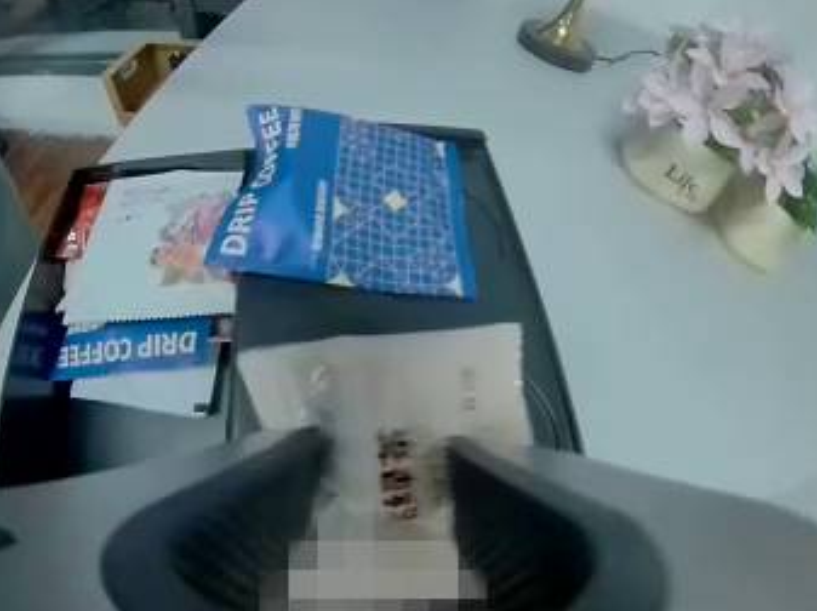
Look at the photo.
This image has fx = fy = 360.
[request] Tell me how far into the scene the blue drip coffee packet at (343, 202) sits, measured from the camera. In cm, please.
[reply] 17cm
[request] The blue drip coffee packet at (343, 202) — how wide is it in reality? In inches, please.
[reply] 4in
